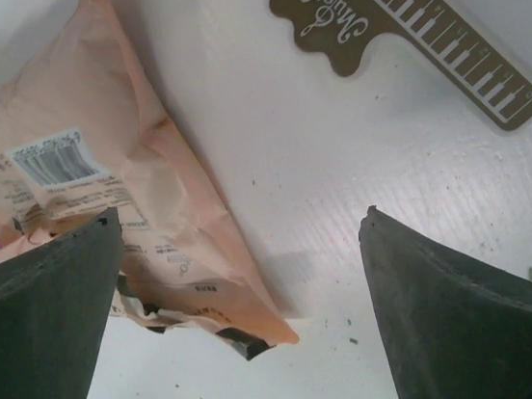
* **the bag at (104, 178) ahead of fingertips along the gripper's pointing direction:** 2.2 inches.
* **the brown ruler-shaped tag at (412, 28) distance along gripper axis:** 1.9 inches.
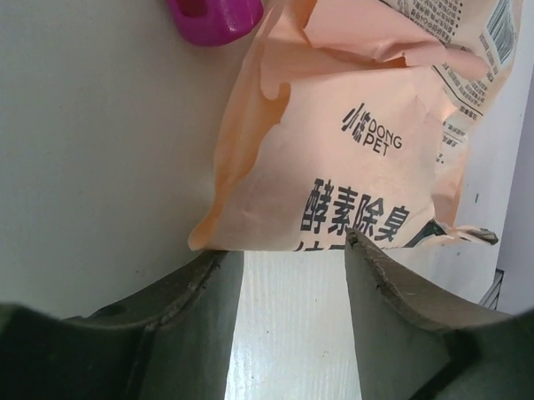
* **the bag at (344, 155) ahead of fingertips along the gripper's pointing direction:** 1.2 inches.
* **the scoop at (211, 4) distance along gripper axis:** 0.9 inches.
